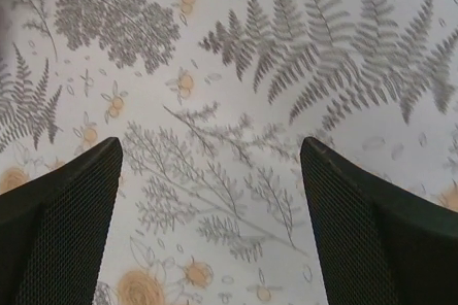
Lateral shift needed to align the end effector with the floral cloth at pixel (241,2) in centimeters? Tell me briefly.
Just about 1.9 centimetres to the right.
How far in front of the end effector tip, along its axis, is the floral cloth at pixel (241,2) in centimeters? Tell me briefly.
That'd be 13.9 centimetres.
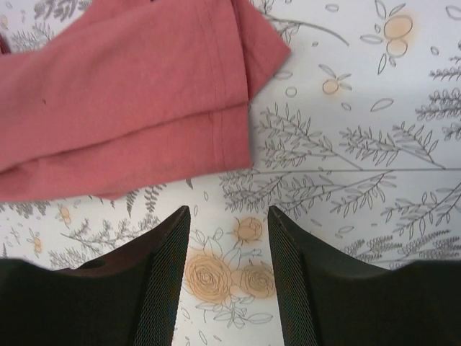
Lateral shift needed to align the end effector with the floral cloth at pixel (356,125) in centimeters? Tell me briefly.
Just about 7.3 centimetres to the right.
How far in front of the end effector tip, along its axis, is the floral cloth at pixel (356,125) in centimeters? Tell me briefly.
That'd be 4.4 centimetres.
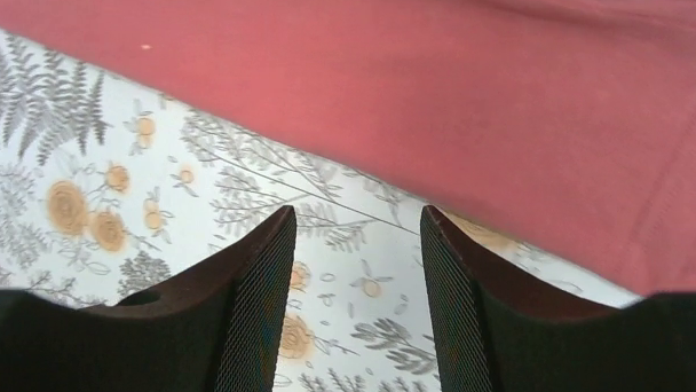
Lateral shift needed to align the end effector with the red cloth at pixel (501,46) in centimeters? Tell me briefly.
Just about 6.5 centimetres to the right.
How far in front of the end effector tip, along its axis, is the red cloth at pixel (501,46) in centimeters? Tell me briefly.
That'd be 8.9 centimetres.
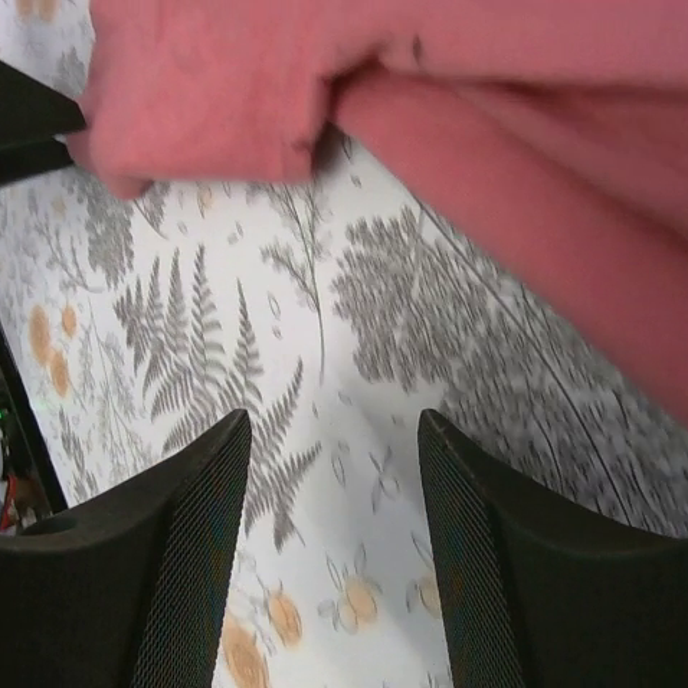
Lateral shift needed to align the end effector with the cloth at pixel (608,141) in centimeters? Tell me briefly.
Just about 5.3 centimetres to the right.
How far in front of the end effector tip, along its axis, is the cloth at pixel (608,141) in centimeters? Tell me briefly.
That'd be 1.8 centimetres.
